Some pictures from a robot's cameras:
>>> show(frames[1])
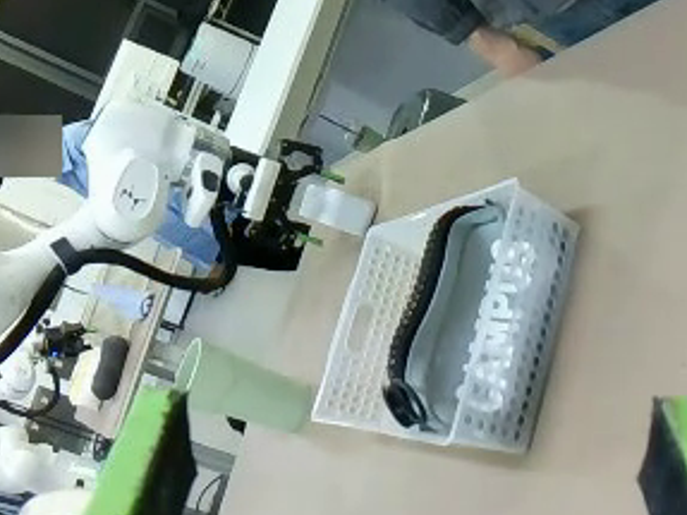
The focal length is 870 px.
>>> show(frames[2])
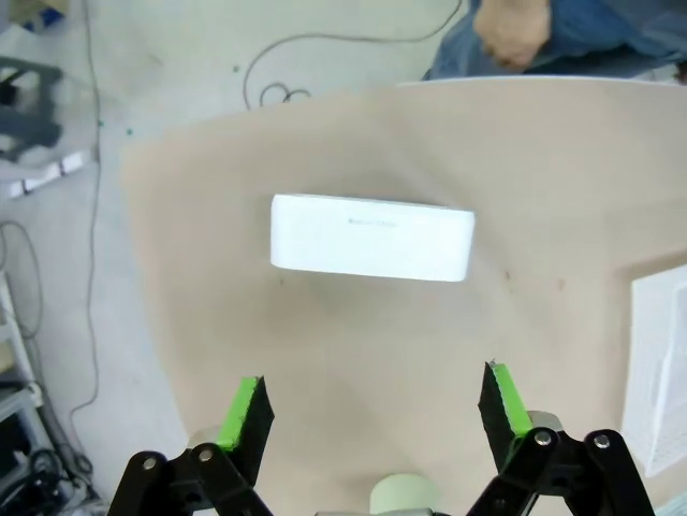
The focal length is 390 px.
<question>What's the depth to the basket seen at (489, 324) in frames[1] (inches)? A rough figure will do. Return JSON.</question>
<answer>{"answer_in": 26}</answer>
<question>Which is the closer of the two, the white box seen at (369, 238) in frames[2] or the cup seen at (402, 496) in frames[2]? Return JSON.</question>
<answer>{"answer": "white box"}</answer>
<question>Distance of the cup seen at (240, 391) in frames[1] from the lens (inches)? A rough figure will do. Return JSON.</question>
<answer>{"answer_in": 39}</answer>
